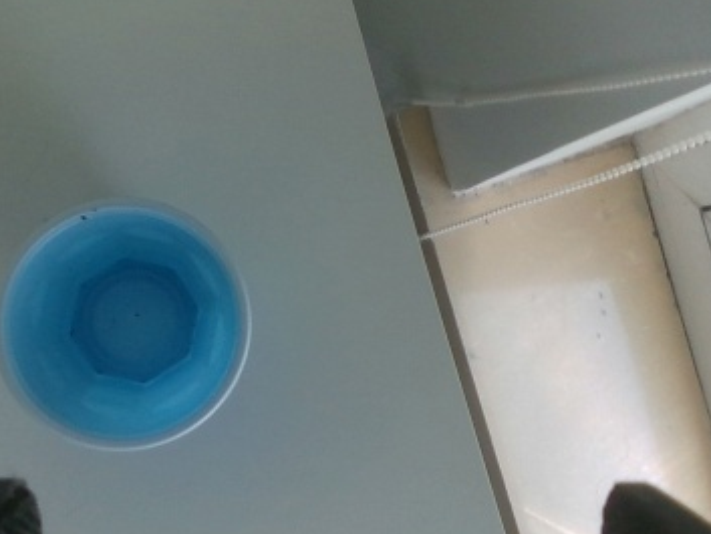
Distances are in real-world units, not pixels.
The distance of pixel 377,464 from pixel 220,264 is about 125 mm.
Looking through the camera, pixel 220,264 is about 270 mm away.
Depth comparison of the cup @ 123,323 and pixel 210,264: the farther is the cup @ 123,323.
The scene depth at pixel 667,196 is 1009 mm.
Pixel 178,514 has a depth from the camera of 338 mm.
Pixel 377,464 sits 355 mm from the camera.
